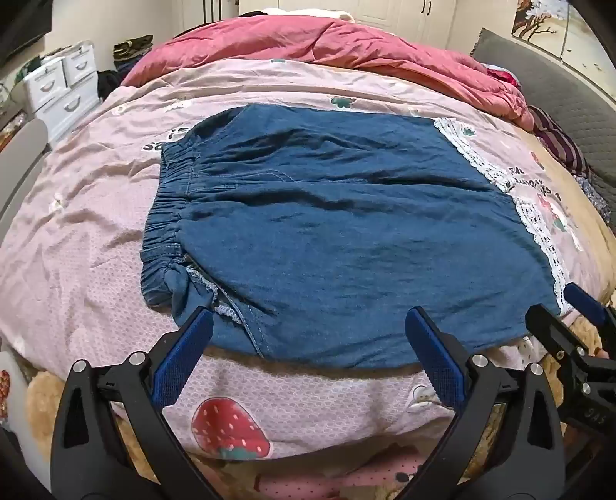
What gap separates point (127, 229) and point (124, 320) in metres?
0.082

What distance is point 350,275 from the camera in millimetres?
166

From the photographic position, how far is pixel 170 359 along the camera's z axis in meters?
0.066

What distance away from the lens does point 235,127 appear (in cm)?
25.6

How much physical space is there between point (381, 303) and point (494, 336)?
113 millimetres

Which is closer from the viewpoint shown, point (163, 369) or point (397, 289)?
point (163, 369)

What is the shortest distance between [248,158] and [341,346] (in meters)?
0.208

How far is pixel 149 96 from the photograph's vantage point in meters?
0.342

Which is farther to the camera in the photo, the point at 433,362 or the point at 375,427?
the point at 375,427

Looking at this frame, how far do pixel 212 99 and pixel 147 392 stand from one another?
454 millimetres

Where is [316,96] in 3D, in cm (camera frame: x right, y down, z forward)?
(1.8, -27.1, 37.1)

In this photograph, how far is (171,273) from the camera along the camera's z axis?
0.463ft

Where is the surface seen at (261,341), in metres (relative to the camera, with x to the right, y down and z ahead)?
(-0.026, 0.057, 0.130)

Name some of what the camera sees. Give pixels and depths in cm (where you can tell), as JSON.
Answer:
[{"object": "pants", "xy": [326, 239], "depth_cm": 18.2}, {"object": "pink quilt", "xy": [96, 231]}]

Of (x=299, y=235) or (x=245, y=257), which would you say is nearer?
(x=245, y=257)

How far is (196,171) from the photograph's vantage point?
0.217 meters

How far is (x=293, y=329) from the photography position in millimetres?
135

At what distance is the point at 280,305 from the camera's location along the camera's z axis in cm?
14.0
